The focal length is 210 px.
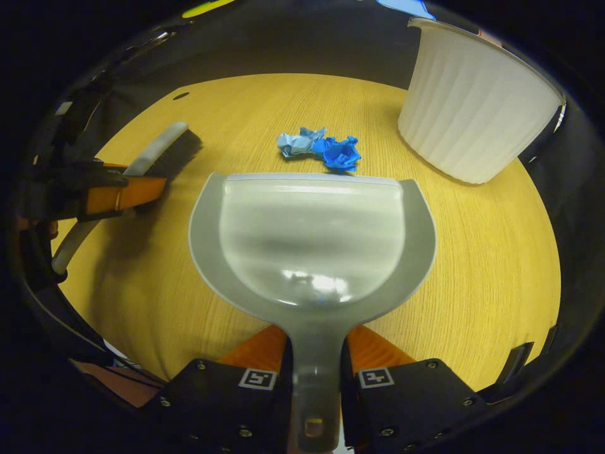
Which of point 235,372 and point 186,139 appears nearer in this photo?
point 235,372

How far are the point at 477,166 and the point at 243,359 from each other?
314 millimetres

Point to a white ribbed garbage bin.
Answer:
(474, 107)

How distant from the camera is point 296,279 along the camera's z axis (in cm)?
15.2

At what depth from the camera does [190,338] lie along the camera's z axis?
5.40 inches

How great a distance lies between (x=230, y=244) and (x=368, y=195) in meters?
0.130

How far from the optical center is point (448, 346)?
4.85 inches

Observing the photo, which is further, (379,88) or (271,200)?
(379,88)

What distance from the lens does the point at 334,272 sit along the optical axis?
0.504ft

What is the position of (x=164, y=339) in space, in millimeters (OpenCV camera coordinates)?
(-139, 123, 134)

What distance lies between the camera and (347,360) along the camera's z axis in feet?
0.262

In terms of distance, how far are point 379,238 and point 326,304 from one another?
7.6 centimetres

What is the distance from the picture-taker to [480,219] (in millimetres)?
186

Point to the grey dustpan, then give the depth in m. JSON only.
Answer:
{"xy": [313, 239], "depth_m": 0.165}

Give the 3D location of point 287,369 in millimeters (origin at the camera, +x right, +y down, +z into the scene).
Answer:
(-9, 78, 75)

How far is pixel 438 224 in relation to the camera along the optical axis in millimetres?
185

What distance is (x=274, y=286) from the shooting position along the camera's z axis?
0.492 ft

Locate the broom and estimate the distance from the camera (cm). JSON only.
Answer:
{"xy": [159, 151], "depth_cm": 17.1}

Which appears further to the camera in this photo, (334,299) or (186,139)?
(186,139)

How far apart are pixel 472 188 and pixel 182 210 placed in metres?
0.379
